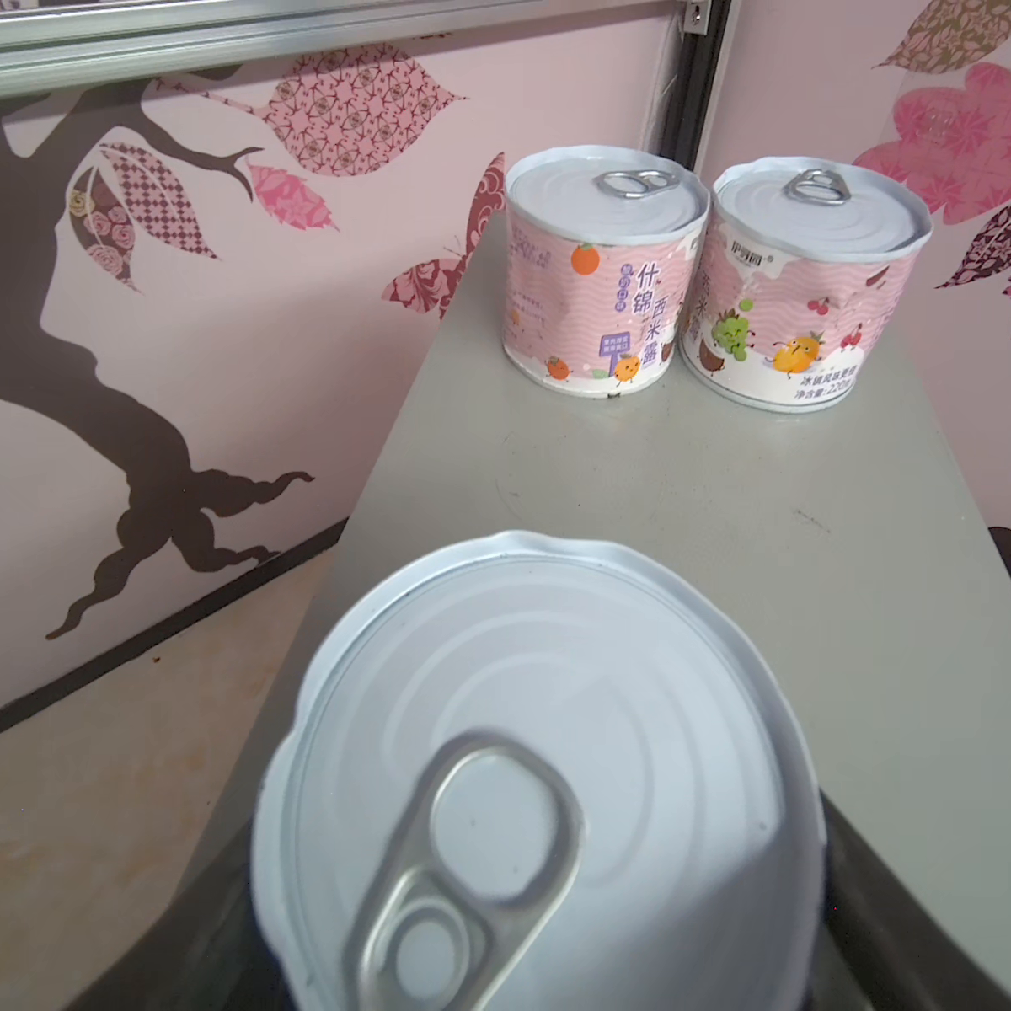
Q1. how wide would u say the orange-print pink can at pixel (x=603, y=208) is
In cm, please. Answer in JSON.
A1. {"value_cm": 6.7}

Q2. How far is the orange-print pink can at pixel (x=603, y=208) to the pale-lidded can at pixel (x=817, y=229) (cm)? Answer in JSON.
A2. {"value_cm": 7.4}

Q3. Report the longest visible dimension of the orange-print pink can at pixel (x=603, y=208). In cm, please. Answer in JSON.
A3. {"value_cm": 9.6}

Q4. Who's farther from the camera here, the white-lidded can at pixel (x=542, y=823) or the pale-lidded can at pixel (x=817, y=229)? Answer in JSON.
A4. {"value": "pale-lidded can"}

